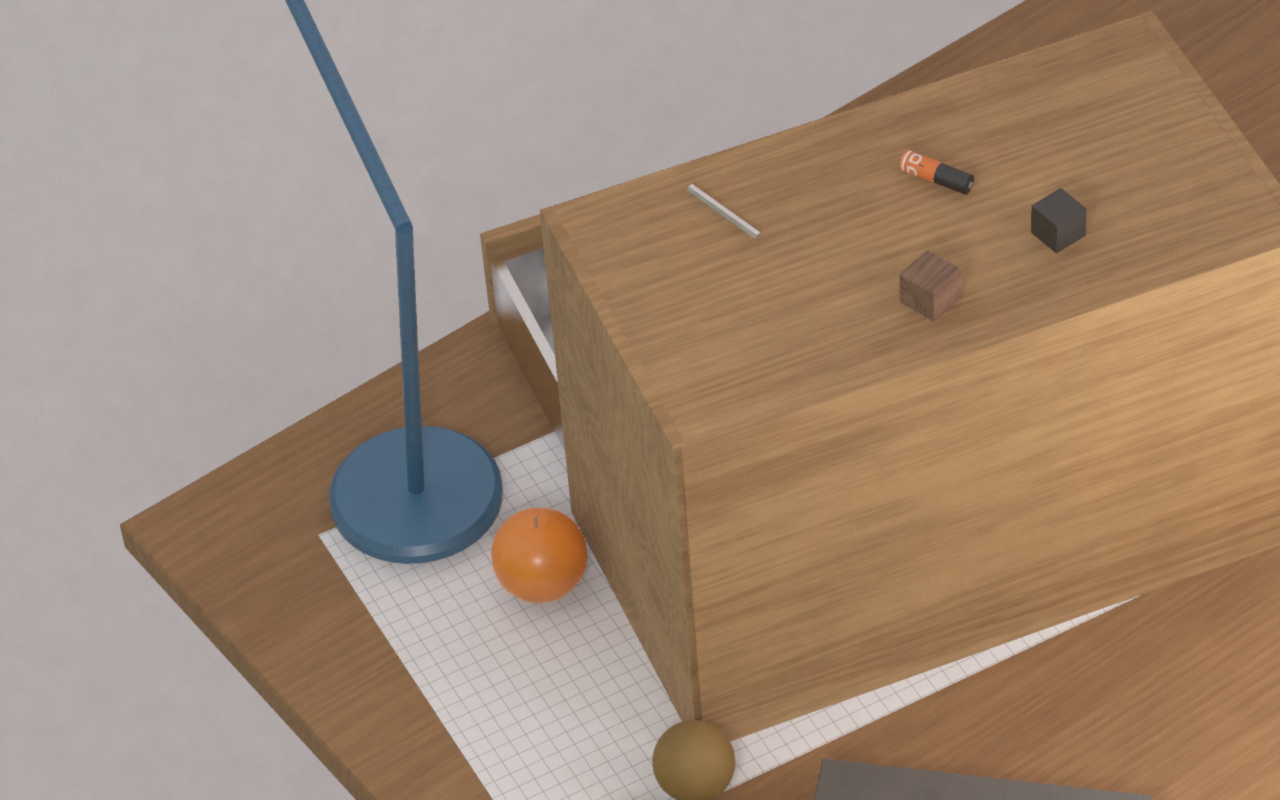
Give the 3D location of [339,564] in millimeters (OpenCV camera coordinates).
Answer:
(-216, 118, 3100)

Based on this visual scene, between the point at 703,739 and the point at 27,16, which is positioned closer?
the point at 703,739

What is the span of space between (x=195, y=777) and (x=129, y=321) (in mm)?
615

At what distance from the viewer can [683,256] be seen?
2855mm

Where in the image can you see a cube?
[1058, 220]

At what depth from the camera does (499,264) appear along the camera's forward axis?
3.18 m

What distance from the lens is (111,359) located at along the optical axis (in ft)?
14.74

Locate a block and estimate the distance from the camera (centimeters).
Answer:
(930, 285), 278.5 centimeters

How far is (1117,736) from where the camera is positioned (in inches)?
116.38

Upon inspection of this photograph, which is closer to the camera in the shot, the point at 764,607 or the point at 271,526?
the point at 764,607

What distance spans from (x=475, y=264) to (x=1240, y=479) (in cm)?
168.6

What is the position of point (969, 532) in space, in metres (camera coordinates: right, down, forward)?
(0.222, 0.089, 2.913)

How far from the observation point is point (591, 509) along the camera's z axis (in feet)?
10.00

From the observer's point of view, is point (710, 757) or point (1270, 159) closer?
point (710, 757)

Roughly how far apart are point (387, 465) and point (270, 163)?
1585 millimetres

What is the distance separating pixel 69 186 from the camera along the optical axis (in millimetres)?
4672

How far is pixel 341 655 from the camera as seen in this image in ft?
9.99

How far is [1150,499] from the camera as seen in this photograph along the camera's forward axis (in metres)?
2.97

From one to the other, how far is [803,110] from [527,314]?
1.58m
